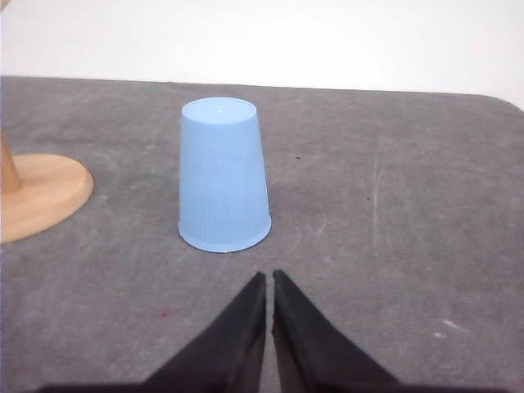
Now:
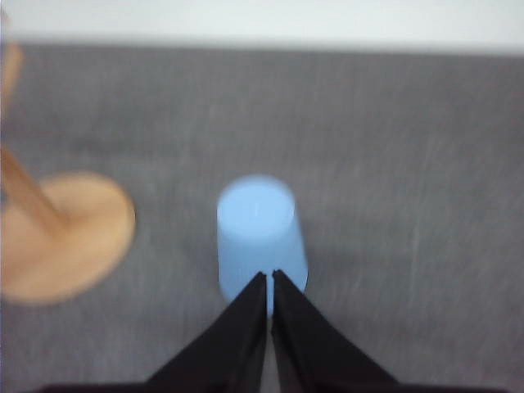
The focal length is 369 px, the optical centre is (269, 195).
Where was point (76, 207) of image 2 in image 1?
[32, 175]
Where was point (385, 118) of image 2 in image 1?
[339, 125]
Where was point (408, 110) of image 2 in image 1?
[359, 121]
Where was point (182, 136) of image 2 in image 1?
[149, 134]
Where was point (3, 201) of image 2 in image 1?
out of view
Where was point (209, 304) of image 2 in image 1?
[165, 247]
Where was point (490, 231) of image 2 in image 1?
[444, 191]
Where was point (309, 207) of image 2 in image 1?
[271, 178]
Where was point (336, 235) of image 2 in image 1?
[298, 196]
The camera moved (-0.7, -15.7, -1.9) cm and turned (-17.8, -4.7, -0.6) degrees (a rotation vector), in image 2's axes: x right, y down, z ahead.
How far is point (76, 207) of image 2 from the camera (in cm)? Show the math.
Match in image 1: (32, 175)
Lens distortion: small
Without the rotation = (32, 175) rotated by (17.8, 4.7, 0.6) degrees = (60, 56)
Parallax in y = 56 − 207 = -151 px
Pixels from centre = 56 − 195 = -139 px
Depth = (focal length × move down − pixels from centre × move ahead) / parallax = (369 × (-15.7) − (-139) × (-1.9)) / (-151) = (-5793.3 − 264.1) / (-151) = -6057.4 / (-151) = 40.1 cm
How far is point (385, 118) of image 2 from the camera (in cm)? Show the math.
Match in image 1: (339, 125)
Lens distortion: small
Without the rotation = (339, 125) rotated by (17.8, 4.7, 0.6) degrees = (383, -8)
Parallax in y = -8 − 118 = -126 px
Pixels from centre = -8 − 195 = -203 px
Depth = (focal length × move down − pixels from centre × move ahead) / parallax = (369 × (-15.7) − (-203) × (-1.9)) / (-126) = (-5793.3 − 385.7) / (-126) = -6179 / (-126) = 49.0 cm
